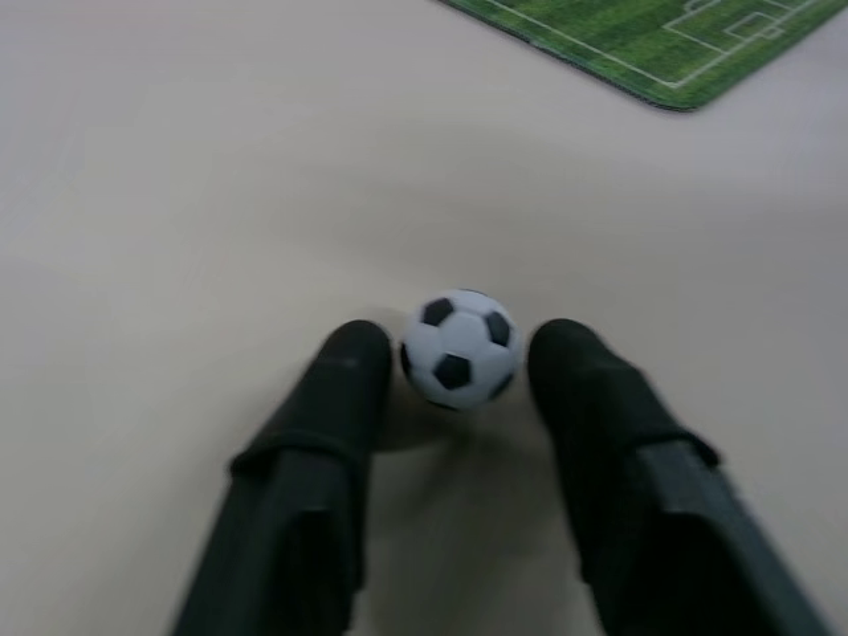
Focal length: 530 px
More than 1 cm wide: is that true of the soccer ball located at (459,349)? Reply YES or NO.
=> YES.
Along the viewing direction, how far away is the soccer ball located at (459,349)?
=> 9.5 cm.
